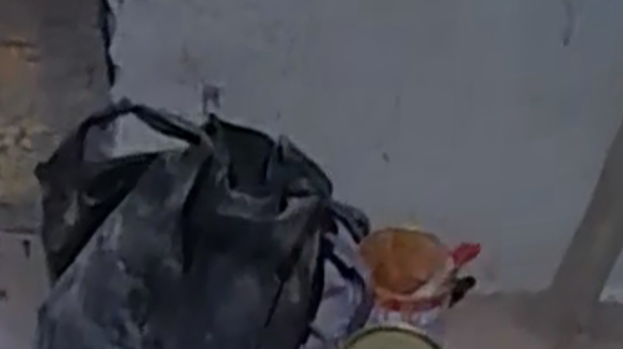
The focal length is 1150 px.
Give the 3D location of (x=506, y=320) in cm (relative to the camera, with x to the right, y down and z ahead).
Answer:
(21.2, 15.9, 124.5)

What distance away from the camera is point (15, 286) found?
4.124ft

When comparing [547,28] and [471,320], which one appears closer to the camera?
[547,28]

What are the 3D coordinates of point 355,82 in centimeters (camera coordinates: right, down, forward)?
(4.4, -9.2, 113.9)

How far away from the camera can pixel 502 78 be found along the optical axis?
1160 mm

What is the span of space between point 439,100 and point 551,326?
278 millimetres

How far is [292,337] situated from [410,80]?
283 mm

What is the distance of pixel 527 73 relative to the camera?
45.71 inches

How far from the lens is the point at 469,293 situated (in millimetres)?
1304

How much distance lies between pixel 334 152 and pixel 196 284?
0.333m

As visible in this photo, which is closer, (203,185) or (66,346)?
(203,185)

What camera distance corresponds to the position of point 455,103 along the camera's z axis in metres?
1.198

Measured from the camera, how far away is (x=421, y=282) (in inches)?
45.99

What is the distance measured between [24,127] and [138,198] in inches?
22.84

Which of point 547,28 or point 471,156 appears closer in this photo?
point 547,28

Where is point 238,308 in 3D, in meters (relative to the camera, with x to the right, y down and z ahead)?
(-0.073, 0.134, 1.160)

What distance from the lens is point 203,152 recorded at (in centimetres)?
91.4

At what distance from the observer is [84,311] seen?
1.050 m

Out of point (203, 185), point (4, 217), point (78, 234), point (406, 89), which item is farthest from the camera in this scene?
point (4, 217)

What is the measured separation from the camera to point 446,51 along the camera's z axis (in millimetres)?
1109

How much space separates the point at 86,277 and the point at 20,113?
564 millimetres

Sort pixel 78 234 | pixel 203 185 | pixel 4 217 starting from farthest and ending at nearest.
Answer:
1. pixel 4 217
2. pixel 78 234
3. pixel 203 185

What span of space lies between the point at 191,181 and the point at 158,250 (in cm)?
7.2
